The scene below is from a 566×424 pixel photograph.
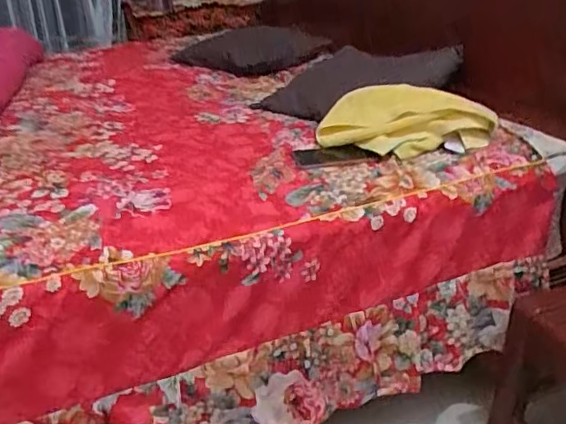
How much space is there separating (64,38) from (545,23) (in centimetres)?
228.6

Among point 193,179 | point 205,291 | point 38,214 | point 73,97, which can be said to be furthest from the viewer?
point 73,97

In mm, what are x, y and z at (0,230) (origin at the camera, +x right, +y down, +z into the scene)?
(-432, 28, 826)

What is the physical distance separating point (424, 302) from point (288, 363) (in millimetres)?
263

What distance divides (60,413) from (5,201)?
37.3 centimetres

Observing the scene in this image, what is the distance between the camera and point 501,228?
0.954 metres

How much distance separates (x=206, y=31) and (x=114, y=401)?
1.871 meters

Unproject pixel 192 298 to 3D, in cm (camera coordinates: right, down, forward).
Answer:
(-12.9, 12.3, 76.8)

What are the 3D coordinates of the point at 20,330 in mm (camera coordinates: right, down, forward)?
(-345, 156, 712)

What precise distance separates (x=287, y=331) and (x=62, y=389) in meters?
0.330

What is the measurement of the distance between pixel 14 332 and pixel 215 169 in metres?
0.440

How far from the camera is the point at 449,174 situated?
98.2 centimetres

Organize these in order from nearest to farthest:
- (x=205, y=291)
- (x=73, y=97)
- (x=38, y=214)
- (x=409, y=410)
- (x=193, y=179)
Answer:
(x=205, y=291)
(x=38, y=214)
(x=193, y=179)
(x=409, y=410)
(x=73, y=97)

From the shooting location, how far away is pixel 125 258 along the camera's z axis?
0.768 metres

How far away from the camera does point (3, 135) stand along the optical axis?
1230mm

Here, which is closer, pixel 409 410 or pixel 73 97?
pixel 409 410

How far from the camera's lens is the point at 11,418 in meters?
0.729

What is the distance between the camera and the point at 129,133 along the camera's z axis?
1216 millimetres

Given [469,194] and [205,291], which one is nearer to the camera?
[205,291]

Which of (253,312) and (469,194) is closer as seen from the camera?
(253,312)

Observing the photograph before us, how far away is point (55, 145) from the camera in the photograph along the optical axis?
3.850 ft

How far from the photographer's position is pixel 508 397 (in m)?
1.032

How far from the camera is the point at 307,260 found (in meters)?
0.833
